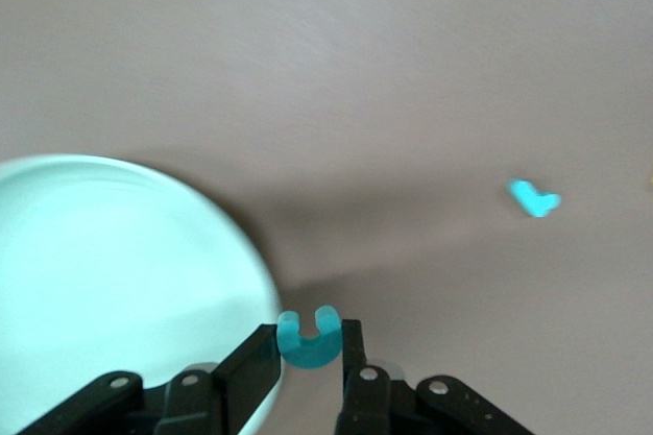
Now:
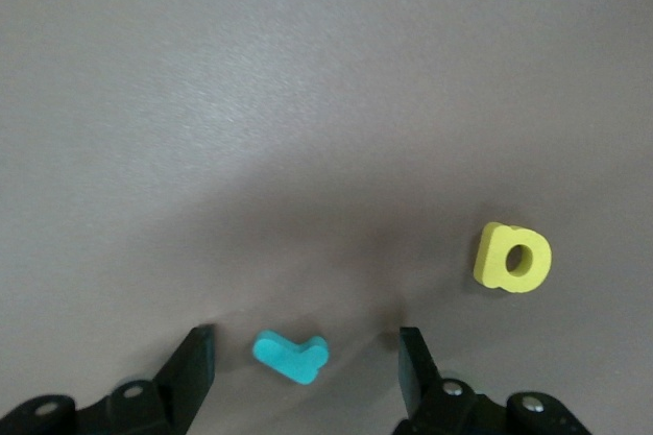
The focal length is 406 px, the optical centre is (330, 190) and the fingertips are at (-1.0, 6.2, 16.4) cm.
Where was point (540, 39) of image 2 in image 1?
out of view
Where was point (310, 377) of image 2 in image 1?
[542, 213]
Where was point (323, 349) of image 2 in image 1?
[556, 197]
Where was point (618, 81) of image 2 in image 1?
out of view
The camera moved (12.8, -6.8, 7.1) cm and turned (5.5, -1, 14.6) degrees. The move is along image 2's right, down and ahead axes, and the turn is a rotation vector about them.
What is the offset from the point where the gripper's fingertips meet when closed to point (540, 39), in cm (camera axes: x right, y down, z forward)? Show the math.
Same point in image 1: out of view, so can't triangulate
Depth by eye ≈ 14.9 cm
Right of the camera = (x − centre x) × depth / focal length = (540 − 330) × 14.9 / 406 = 7.7 cm
Down from the camera = (y − centre y) × depth / focal length = (39 − 190) × 14.9 / 406 = -5.5 cm
From the fingertips = (right, down, depth) − fingertips = (7.7, -5.5, 14.9) − (-1.0, 6.2, 16.4) = (8.7, -11.7, -1.5) cm
Is that point where the fingertips would close? no
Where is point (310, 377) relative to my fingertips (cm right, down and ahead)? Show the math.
Same point in image 1: (542, 213)
Lens distortion: small
Corrected for the turn = (542, 213) rotated by (-5.5, 1, -14.6) degrees = (556, 196)
Shift in x = 556 − 310 = 246 px
Pixels from centre = 556 − 330 = 226 px
Depth = (focal length × move right − pixels from centre × move ahead) / shift = (406 × 12.8 − 226 × 7.1) / 246 = (5196.8 − 1604.6) / 246 = 3592.2 / 246 = 14.6 cm
Right of the camera = (x − centre x) × depth / focal length = (310 − 330) × 14.6 / 406 = -0.7 cm
Down from the camera = (y − centre y) × depth / focal length = (377 − 190) × 14.6 / 406 = 6.7 cm
From the fingertips = (right, down, depth) − fingertips = (-0.7, 6.7, 14.6) − (-1.0, 6.2, 16.4) = (0.3, 0.5, -1.8) cm
Is that point where the fingertips would close? yes
